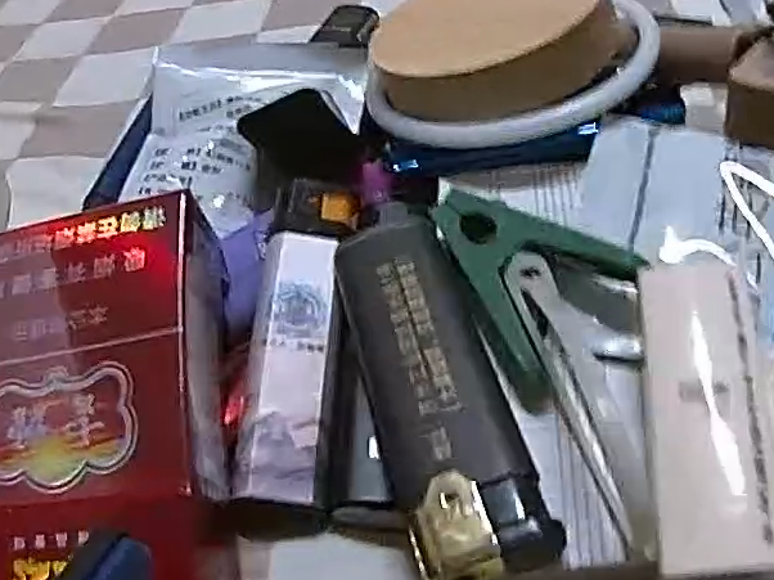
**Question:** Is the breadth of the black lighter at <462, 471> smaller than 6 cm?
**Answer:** Yes.

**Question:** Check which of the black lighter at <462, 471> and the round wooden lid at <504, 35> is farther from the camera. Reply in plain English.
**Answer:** Looking at the black lighter at <462, 471> and the round wooden lid at <504, 35>, the one further back is the round wooden lid.

